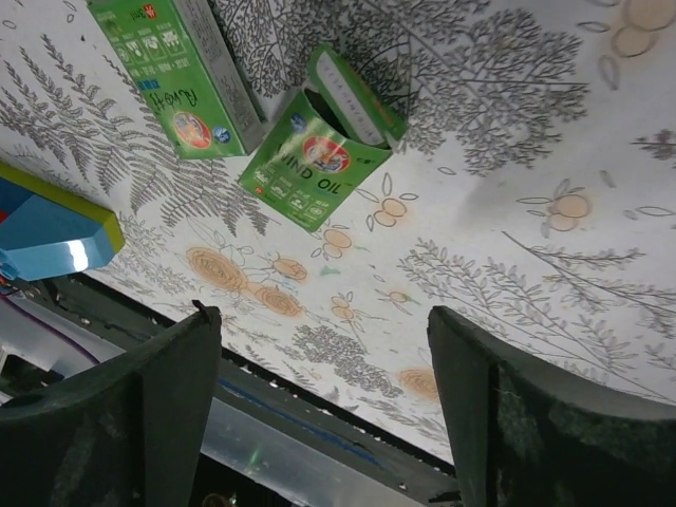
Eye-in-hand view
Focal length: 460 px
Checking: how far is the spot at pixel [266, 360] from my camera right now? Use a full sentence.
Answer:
The spot at pixel [266, 360] has a depth from the camera of 351 millimetres.
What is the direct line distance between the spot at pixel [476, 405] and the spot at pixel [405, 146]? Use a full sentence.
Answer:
The distance from the spot at pixel [476, 405] to the spot at pixel [405, 146] is 86 millimetres.
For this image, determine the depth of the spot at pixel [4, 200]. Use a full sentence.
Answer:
From the viewpoint of this photo, the spot at pixel [4, 200] is 255 millimetres away.
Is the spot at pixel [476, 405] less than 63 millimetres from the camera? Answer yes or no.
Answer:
no
